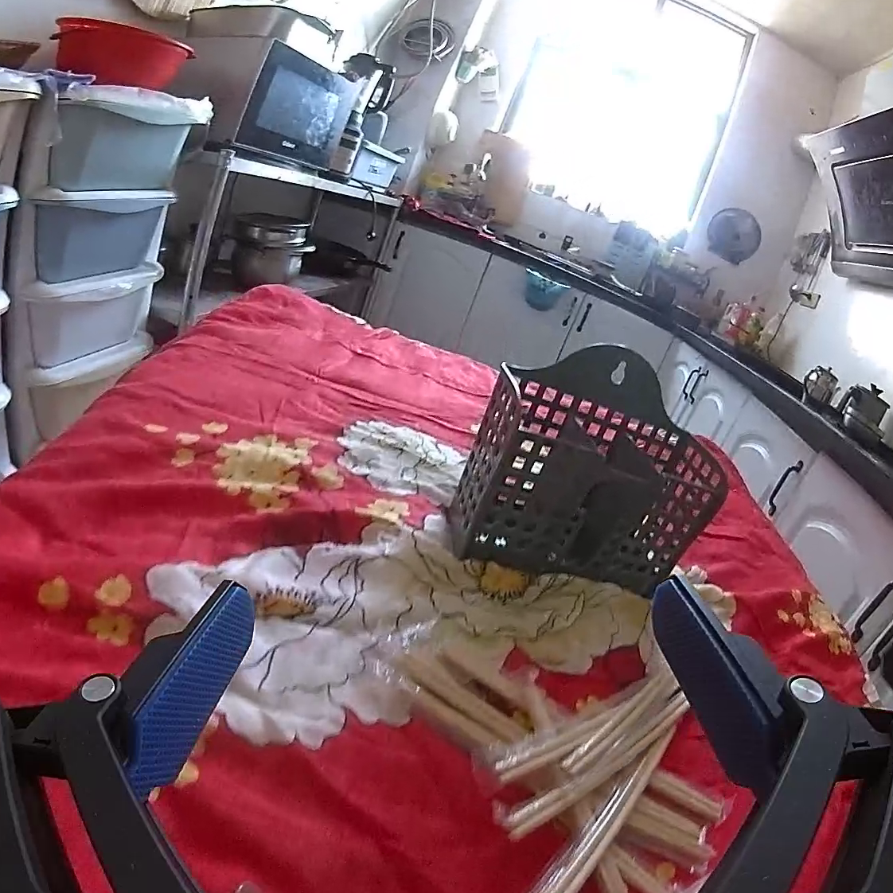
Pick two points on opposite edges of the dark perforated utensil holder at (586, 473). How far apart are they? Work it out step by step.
Real size ≈ 16.9 cm
Opposite edges: (568, 575), (625, 347)
Size in the image = √((625 - 568)² + (575 - 347)²) = 235 px
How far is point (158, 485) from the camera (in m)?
0.264
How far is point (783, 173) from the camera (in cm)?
182.0
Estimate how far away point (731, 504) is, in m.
0.580
